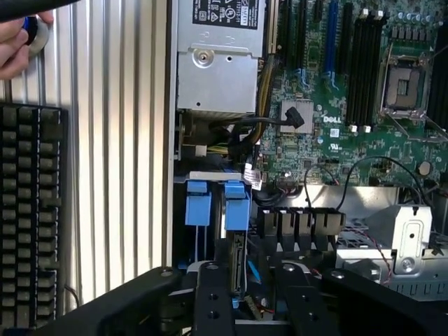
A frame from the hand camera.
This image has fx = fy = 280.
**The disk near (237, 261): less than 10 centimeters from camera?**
No.

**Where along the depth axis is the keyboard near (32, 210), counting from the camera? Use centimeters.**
35 centimeters.

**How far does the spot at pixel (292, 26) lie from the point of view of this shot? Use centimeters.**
36 centimeters.

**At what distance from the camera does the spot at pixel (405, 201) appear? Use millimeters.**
423 millimeters.

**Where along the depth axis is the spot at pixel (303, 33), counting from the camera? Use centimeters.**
36 centimeters.

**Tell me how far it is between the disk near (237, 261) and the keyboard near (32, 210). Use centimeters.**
27 centimeters.

